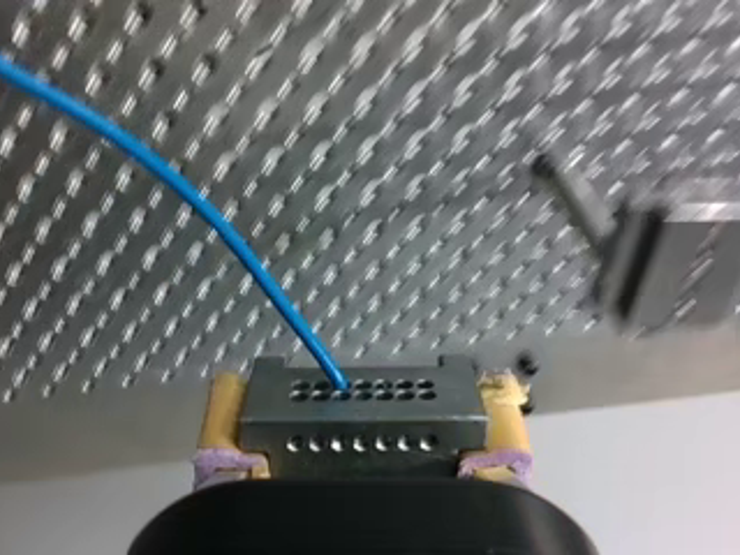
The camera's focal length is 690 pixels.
distance camera to the grey block-shaped holder located at x=678, y=271 - 7.6 inches
3D dist the grey block-shaped holder located at x=678, y=271 to the perforated metal table located at x=385, y=126 - 5.3 inches
the perforated metal table located at x=385, y=126 distance from viewpoint - 11.2 inches
shallower of point x=720, y=193 and point x=315, y=209 - Point x=720, y=193
closer to camera (point x=359, y=267 vs point x=681, y=359) - Point x=359, y=267
d(point x=82, y=456, point x=243, y=89) - 9.2 inches
point x=82, y=456 distance from viewpoint - 15.0 inches
point x=243, y=89 camera distance - 10.6 inches
